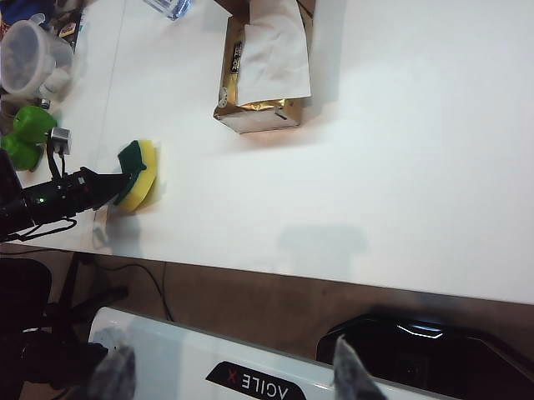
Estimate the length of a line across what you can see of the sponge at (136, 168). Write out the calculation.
True size: about 11.2 cm
Edges: (133, 210), (138, 141)
Size in the image = sqrt((138 - 133)^2 + (210 - 141)^2) = 69 px
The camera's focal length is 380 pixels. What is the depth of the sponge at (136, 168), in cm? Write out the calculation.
Distance = focal length * true size / size in the image = 380 * 11.2 / 69 = 61.7 cm
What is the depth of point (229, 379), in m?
0.442
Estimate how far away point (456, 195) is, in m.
0.338
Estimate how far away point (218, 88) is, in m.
0.555
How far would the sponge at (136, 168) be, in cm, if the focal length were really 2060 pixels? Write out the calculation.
Distance = focal length * true size / size in the image = 2060 * 11.2 / 69 = 334.4 cm
